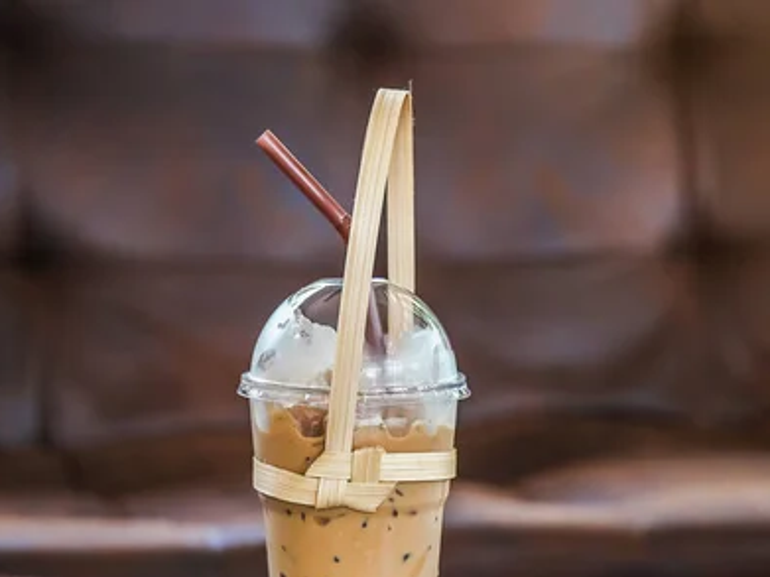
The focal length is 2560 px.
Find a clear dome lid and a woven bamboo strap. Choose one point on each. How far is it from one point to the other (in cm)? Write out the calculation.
Clear dome lid: at (383, 359), depth ≈ 108.5 cm
Woven bamboo strap: at (357, 292), depth ≈ 104.8 cm
Difference across the image ≈ 2.8 cm
Depth difference = 108.5 − 104.8 = 3.7 cm
Total distance = √(difference across the image² + depth difference²) = √(2.8² + 3.7²) = 4.6 cm
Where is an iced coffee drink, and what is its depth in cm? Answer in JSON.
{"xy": [341, 548], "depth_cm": 109.7}
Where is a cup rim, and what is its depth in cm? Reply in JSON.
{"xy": [371, 394], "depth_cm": 107.4}
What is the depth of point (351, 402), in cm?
105.4
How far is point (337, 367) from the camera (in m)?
1.051
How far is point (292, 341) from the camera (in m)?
1.095
